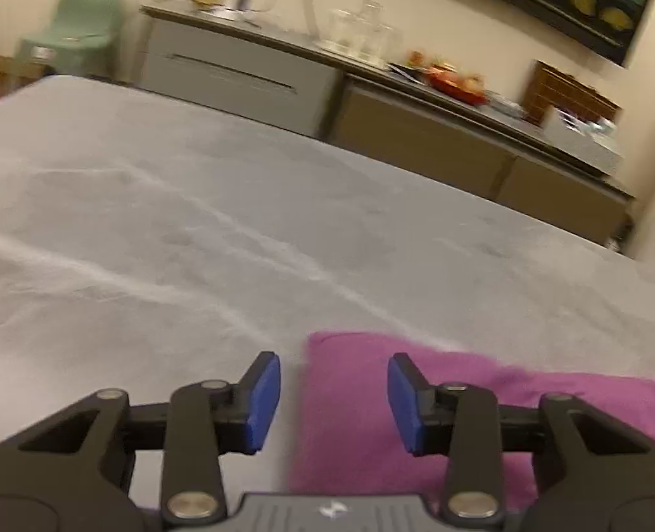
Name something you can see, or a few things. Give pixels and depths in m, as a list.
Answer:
- grey bed (140,220): 0.302 m

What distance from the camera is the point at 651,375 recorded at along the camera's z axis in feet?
1.201

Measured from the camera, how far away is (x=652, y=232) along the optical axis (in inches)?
65.91

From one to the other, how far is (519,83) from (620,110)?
0.476 m

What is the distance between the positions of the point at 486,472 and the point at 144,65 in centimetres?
148.3

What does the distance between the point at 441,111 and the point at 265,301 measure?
125.1 centimetres

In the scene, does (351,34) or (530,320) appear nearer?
(530,320)

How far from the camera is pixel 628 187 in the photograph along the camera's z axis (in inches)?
71.10

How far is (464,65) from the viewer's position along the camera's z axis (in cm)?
157.4

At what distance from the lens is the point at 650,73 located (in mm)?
1523

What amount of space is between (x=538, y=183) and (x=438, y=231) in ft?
3.868

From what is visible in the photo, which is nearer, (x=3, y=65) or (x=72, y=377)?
(x=72, y=377)

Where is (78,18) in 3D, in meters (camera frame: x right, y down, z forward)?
(-0.882, -0.864, 1.327)

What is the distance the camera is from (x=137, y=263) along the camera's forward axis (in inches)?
10.45

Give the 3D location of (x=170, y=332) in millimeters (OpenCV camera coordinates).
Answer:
(-80, 34, 231)

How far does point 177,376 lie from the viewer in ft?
0.692

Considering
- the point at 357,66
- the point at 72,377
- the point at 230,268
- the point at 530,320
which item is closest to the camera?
the point at 72,377

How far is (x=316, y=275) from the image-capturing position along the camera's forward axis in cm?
32.5
